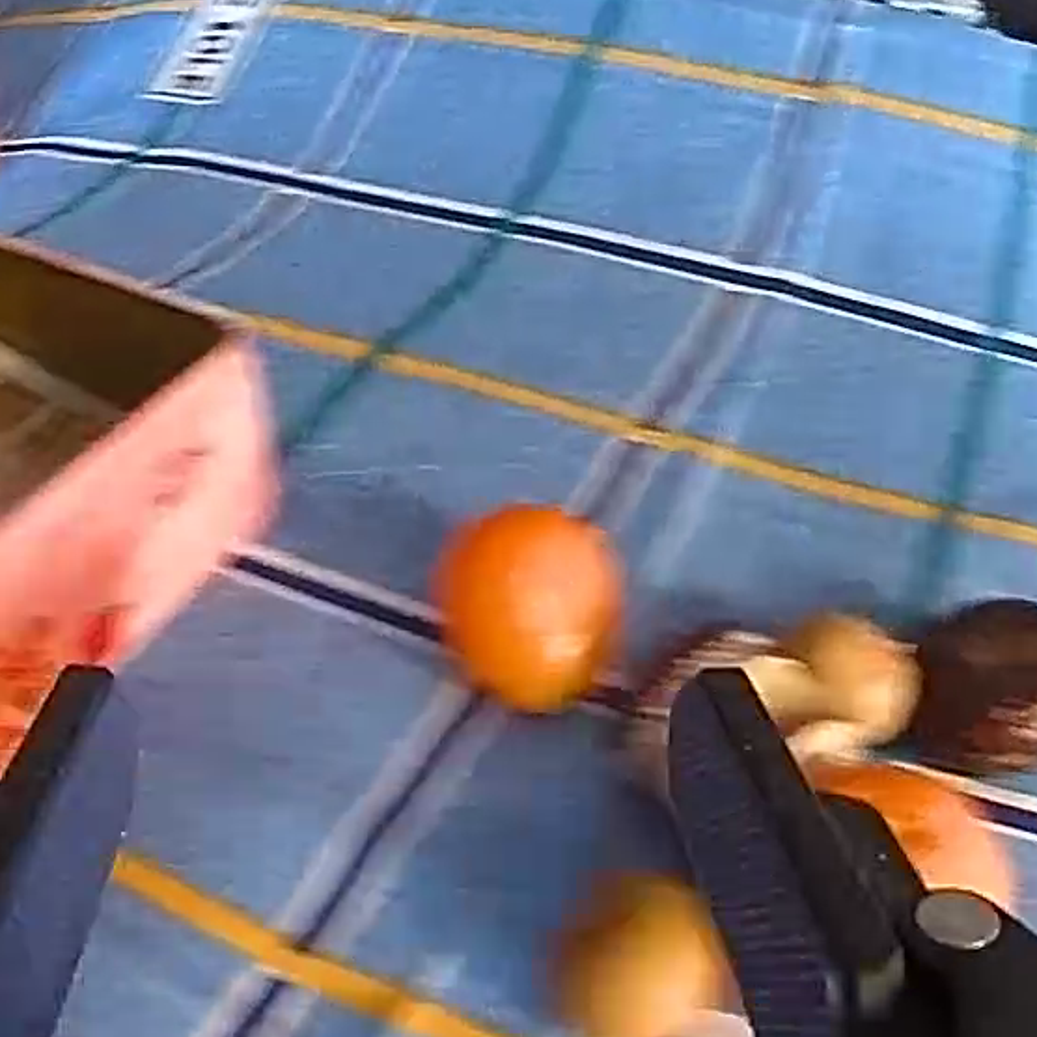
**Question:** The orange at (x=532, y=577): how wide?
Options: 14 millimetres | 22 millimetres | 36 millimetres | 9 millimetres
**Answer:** 36 millimetres

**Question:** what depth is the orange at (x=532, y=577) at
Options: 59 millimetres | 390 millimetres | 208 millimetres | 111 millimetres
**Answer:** 208 millimetres

